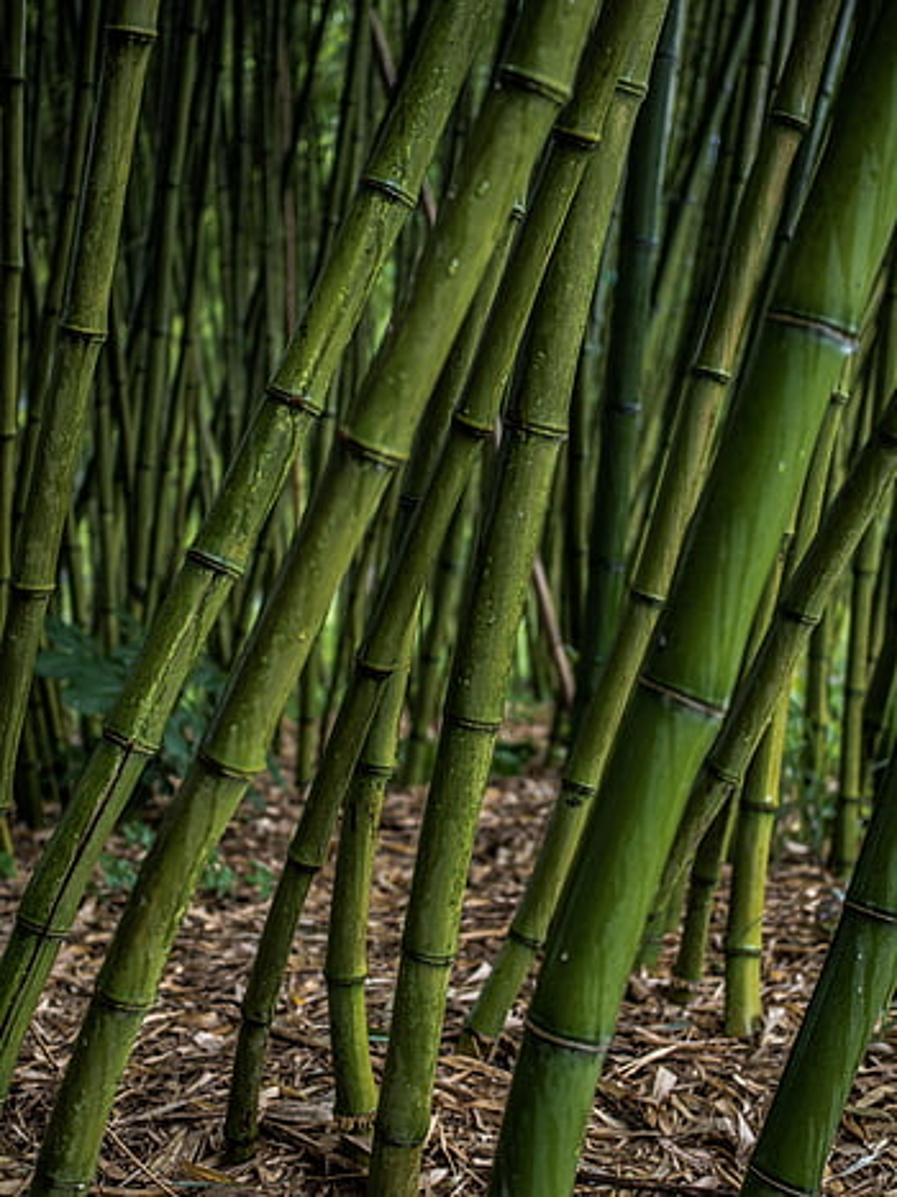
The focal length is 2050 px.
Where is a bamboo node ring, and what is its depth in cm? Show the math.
Pixel: (816, 329)
Edges: (767, 313), (857, 342)
Span in the image = sqrt((857 - 767)^2 + (342 - 313)^2) = 95 px
Actual span: about 5.9 cm
Distance = focal length * actual span / span in the image = 2050 * 5.9 / 95 = 127.3 cm
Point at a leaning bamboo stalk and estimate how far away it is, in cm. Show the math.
Pixel: (493, 631)
Edges: (380, 1185), (626, 6)
Span in the image = sqrt((626 - 380)^2 + (1185 - 6)^2) = 1204 px
Actual span: about 96.6 cm
Distance = focal length * actual span / span in the image = 2050 * 96.6 / 1204 = 164.5 cm
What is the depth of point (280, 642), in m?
1.416
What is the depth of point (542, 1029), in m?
1.371
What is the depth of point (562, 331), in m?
1.605
